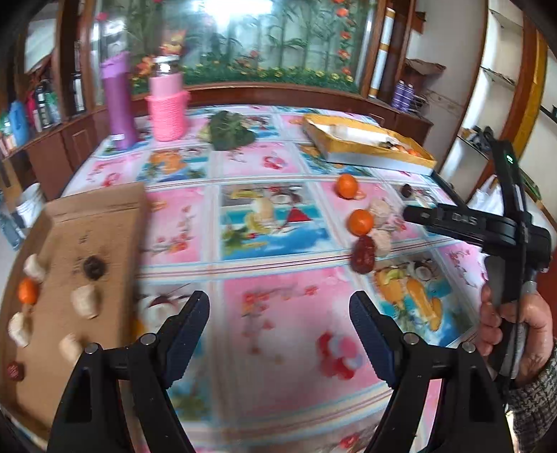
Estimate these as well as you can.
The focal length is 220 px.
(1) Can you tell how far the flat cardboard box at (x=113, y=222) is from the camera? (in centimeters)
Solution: 22.4
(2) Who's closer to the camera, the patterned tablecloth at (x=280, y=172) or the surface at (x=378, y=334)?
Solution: surface at (x=378, y=334)
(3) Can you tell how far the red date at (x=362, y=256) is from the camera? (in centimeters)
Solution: 21.0
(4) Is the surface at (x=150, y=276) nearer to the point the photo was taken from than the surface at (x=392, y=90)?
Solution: Yes.
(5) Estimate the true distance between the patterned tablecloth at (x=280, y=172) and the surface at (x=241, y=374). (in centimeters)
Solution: 28.1
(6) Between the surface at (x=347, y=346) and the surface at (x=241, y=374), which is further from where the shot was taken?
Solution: surface at (x=347, y=346)
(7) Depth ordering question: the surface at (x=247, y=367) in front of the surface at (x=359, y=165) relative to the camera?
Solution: Yes.
